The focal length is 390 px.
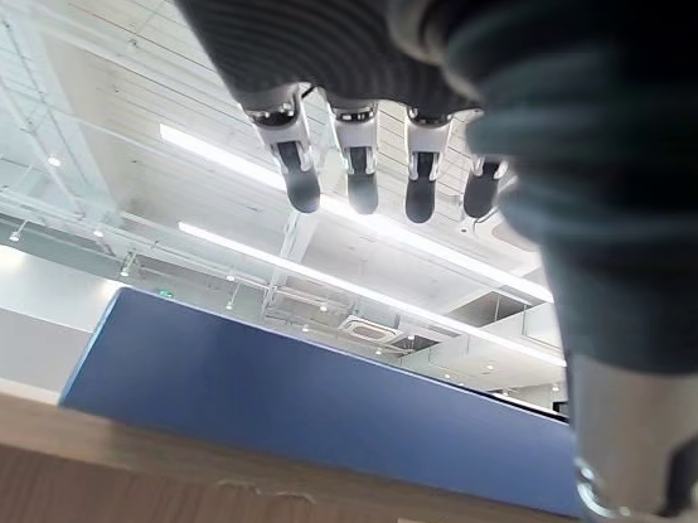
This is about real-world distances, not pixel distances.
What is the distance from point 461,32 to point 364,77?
3.2 cm

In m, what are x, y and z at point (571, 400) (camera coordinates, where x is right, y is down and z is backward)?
(0.040, 0.025, -0.067)

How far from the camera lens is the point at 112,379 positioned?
12.5 centimetres

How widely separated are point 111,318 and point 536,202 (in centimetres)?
13.3

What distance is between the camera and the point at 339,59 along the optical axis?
0.264 feet

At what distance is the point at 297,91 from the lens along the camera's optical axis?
5.62 inches

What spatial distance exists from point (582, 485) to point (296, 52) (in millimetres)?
100

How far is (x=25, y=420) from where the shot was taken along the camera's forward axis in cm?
11.3

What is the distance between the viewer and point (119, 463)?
11.4 centimetres

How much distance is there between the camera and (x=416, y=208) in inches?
7.97

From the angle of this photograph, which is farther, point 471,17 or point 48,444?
point 48,444

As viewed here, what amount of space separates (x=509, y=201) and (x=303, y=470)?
112mm

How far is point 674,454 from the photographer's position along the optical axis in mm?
56

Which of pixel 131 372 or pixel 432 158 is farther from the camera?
pixel 432 158

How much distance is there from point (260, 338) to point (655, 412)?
12.3 centimetres

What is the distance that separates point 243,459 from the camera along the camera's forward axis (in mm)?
125

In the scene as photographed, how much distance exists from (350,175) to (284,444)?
0.420 ft

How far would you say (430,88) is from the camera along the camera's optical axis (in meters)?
0.083

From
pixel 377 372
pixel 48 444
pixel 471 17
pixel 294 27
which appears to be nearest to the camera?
pixel 471 17

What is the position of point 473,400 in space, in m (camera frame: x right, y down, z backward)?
(0.055, 0.062, -0.168)

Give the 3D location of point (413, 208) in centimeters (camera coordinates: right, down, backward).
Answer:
(3.3, -2.7, -20.3)

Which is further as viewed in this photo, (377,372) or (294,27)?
(377,372)

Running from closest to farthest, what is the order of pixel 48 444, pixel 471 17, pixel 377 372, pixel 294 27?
pixel 471 17
pixel 294 27
pixel 48 444
pixel 377 372
